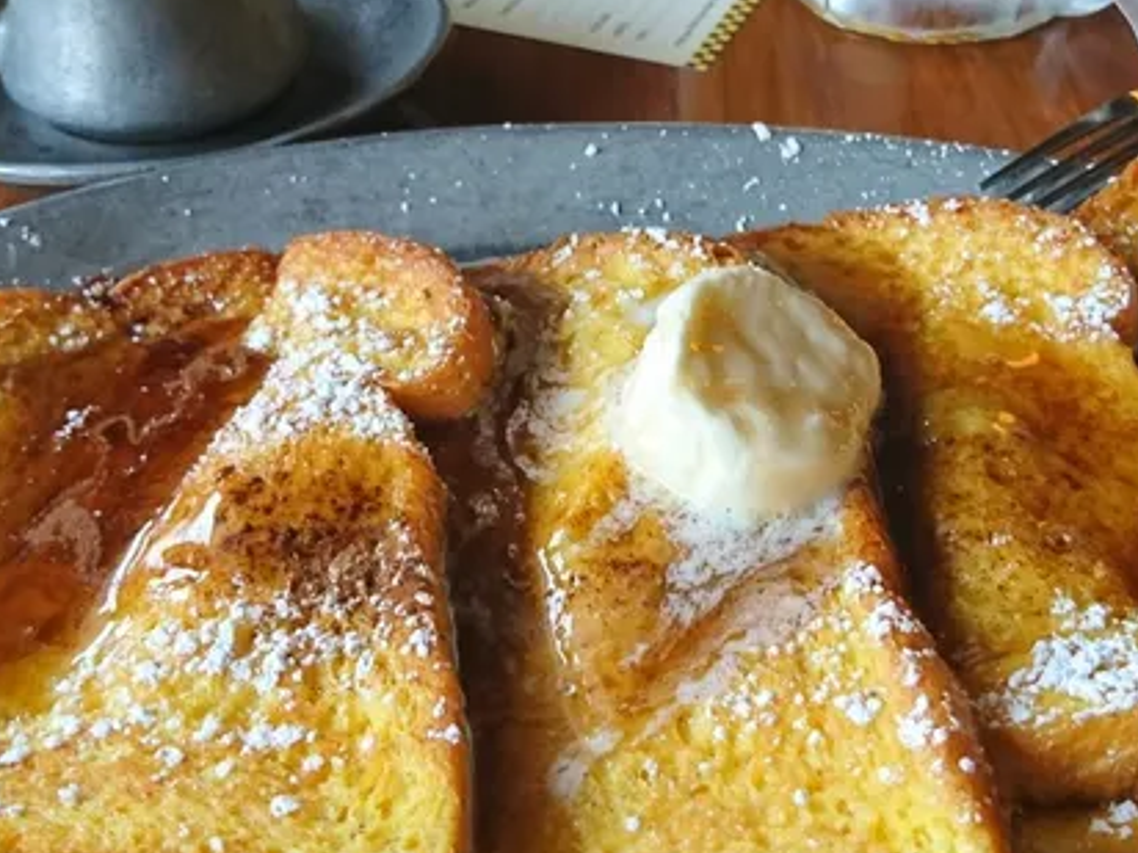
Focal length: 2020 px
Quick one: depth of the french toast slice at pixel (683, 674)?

0.341 m

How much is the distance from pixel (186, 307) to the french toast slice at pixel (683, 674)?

0.132 m

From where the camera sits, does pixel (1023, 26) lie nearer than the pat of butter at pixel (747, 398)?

Nope

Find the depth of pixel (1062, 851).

0.323 m

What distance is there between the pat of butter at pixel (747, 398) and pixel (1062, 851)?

0.092 m

